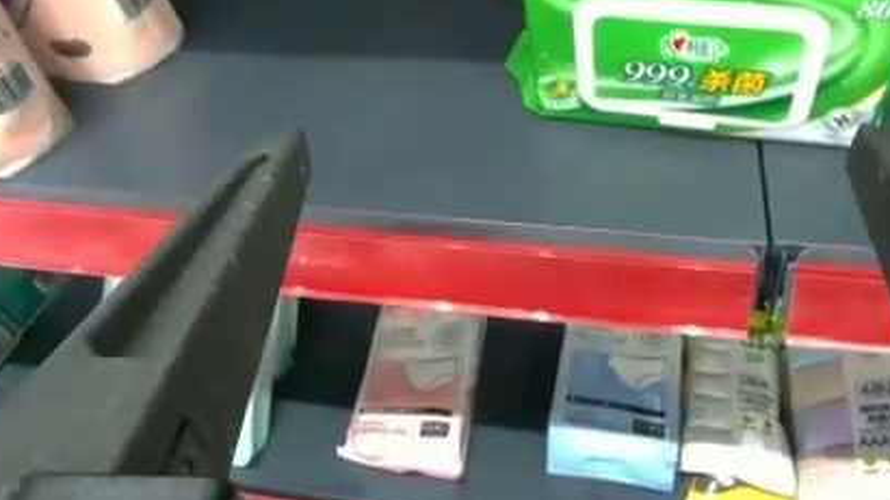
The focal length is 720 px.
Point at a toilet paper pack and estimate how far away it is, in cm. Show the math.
Position in the image: (616, 403)
Endpoints: (553, 401), (678, 413)
Size in the image = √((678 - 553)² + (413 - 401)²) = 126 px
Actual size ≈ 11.5 cm
Distance from the camera = focal length × actual size / size in the image = 720 × 11.5 / 126 = 65.7 cm
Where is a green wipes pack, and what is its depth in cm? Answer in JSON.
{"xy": [726, 22], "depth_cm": 32.2}
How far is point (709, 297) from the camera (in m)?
0.331
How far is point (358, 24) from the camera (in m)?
0.498
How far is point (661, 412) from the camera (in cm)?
66.0
